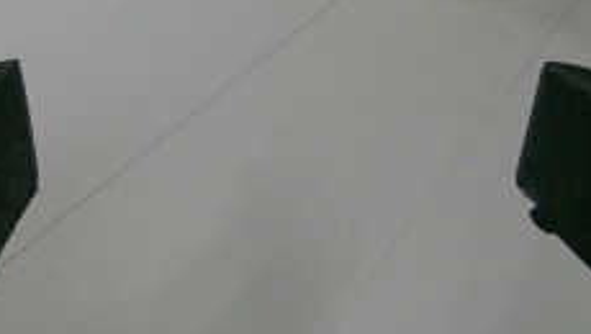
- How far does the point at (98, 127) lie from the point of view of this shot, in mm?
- Its depth is about 210 mm.
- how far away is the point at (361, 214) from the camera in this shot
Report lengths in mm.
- Depth: 208 mm.
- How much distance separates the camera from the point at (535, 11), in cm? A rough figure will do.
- It's 30 cm away.
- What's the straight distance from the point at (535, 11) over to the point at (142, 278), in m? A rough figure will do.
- I'd say 0.24 m.
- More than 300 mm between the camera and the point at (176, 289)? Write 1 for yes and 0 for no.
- 0
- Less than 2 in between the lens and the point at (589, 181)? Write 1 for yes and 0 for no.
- 0
